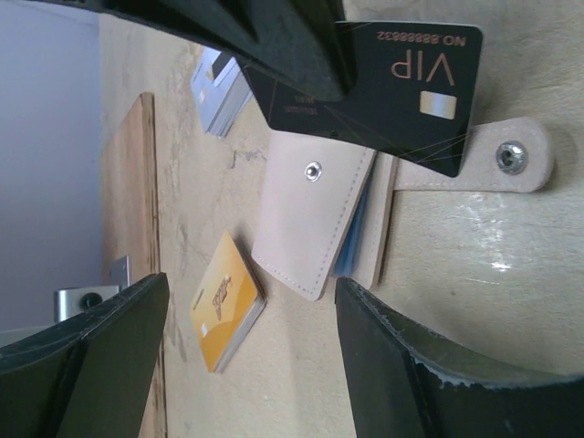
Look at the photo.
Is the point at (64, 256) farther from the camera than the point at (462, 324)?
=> Yes
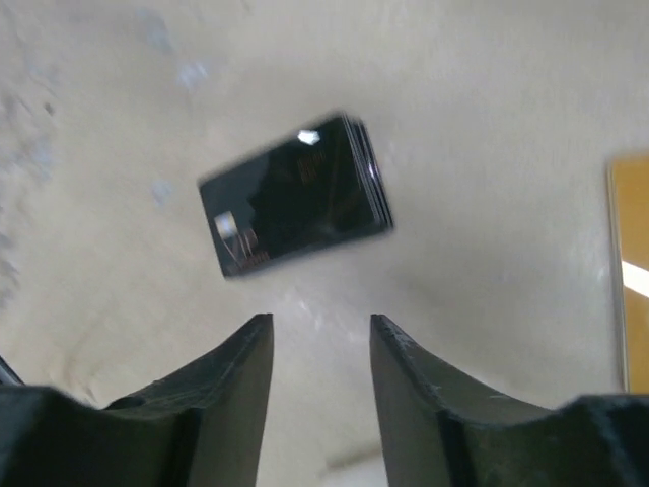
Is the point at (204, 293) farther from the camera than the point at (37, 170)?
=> No
